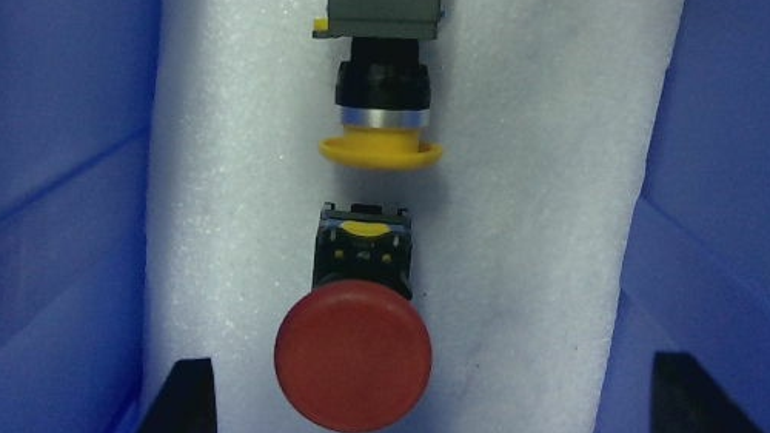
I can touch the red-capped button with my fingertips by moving 1.7 cm left, 0.2 cm up and 1.0 cm forward.
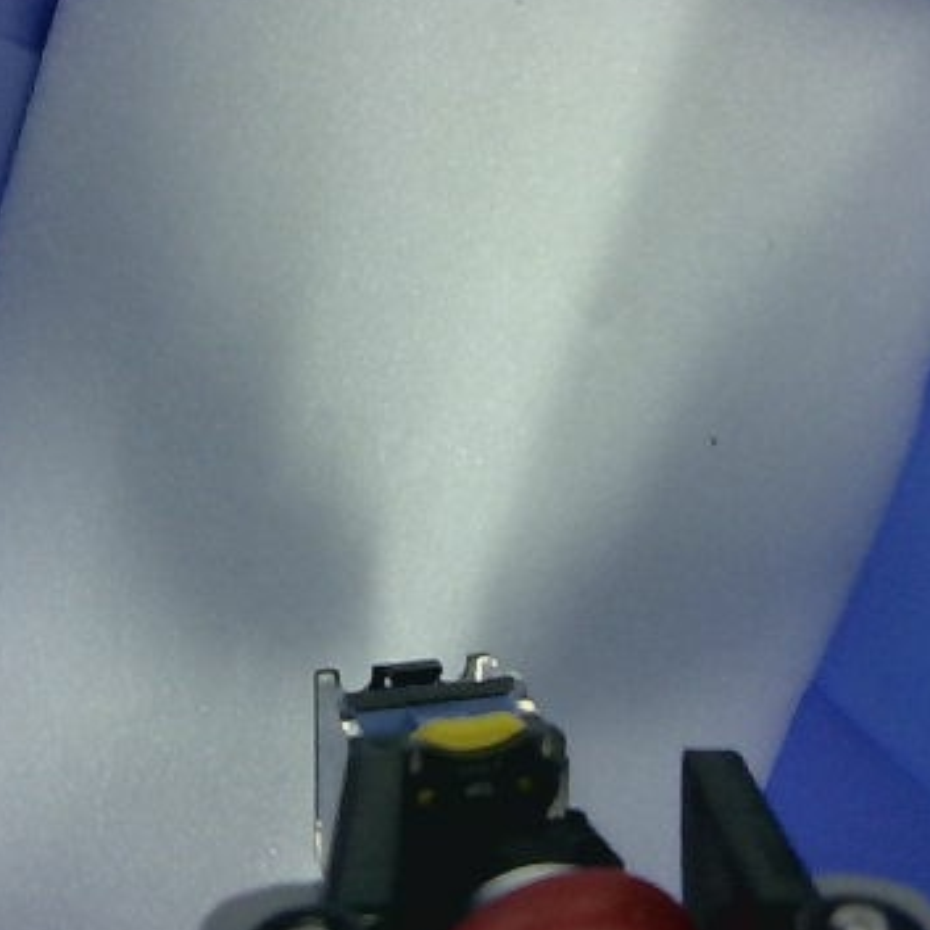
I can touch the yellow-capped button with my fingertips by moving 1.1 cm left, 1.0 cm up and 0.4 cm forward.
